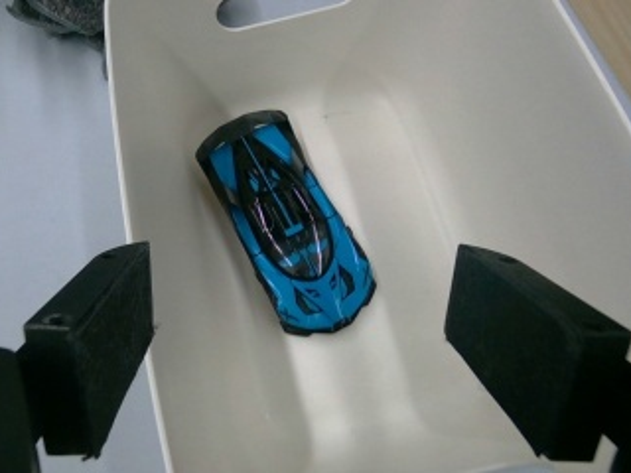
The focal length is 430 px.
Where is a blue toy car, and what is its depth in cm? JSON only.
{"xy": [312, 265], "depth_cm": 26.7}
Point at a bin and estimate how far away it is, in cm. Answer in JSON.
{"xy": [466, 133], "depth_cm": 26.5}
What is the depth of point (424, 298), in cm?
27.7
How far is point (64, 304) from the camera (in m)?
0.072
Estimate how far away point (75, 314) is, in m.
0.069
